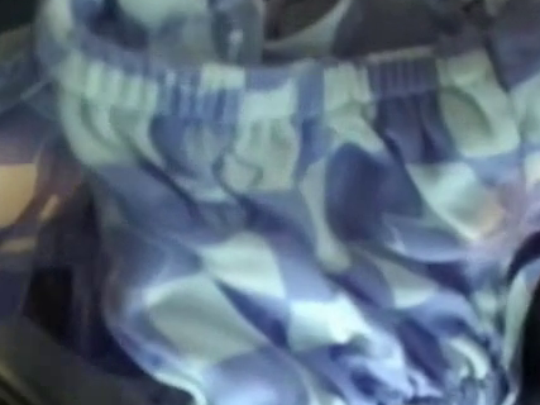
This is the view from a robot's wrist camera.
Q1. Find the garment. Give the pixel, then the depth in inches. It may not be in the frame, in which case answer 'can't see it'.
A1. (285, 186), 4.7 in

